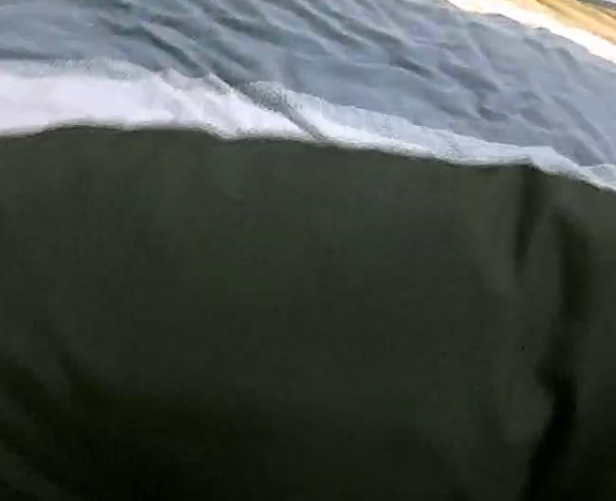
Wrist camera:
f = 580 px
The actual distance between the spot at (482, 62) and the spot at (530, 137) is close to 12.1 centimeters.
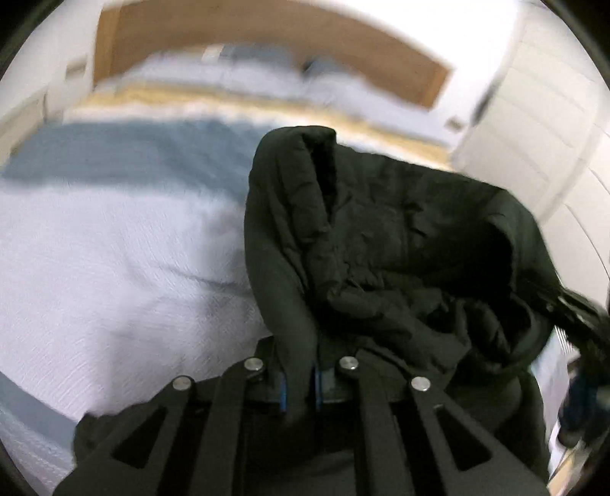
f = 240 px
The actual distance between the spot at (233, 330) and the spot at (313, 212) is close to 13.7 centimeters.
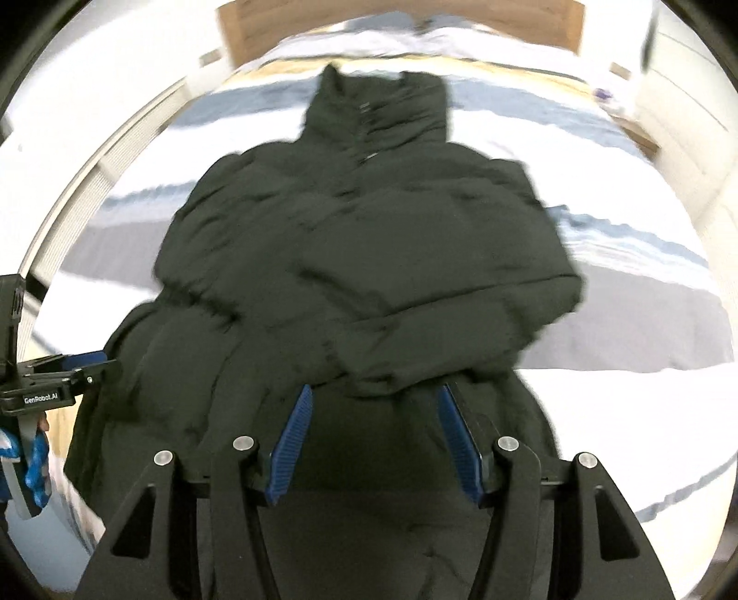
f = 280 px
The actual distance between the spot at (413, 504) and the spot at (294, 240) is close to 24.5 centimeters.
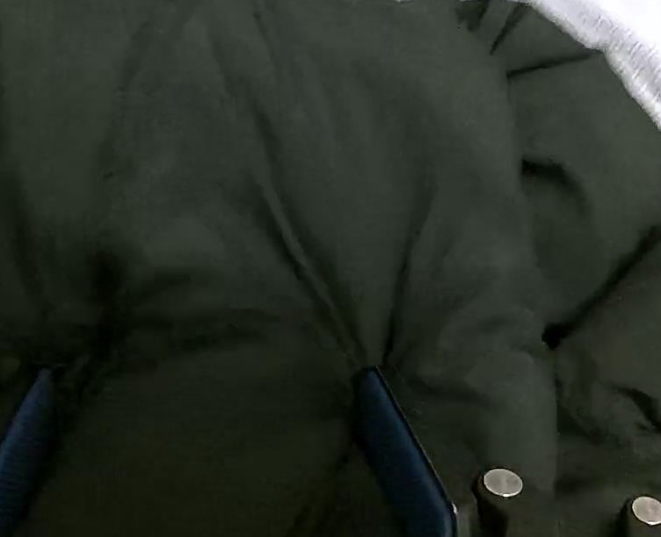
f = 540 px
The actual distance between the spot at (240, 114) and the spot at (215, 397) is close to 6.0 centimeters.
